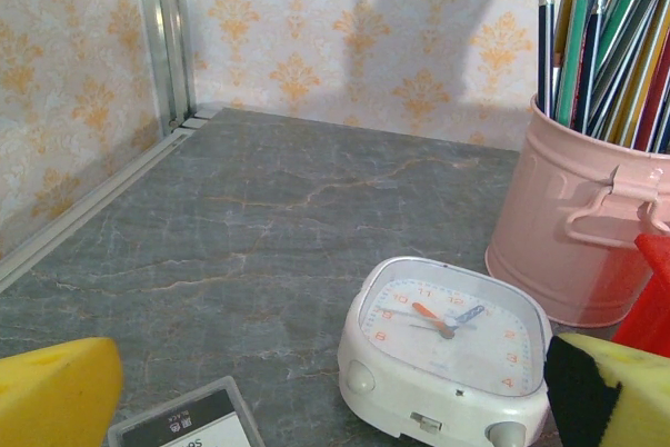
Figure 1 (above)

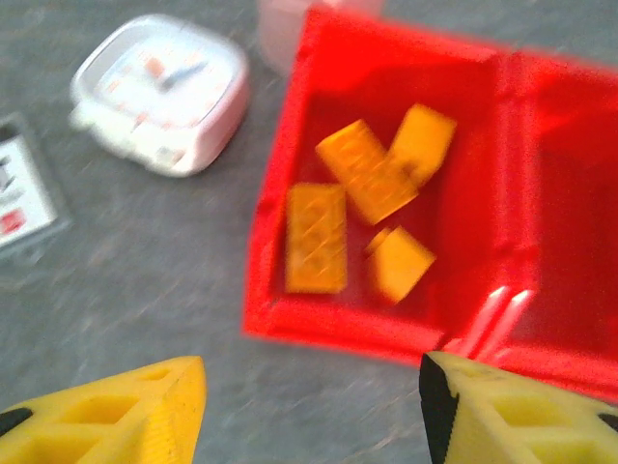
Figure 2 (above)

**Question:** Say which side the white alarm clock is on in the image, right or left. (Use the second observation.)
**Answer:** left

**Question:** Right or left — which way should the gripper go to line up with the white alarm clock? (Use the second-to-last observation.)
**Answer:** right

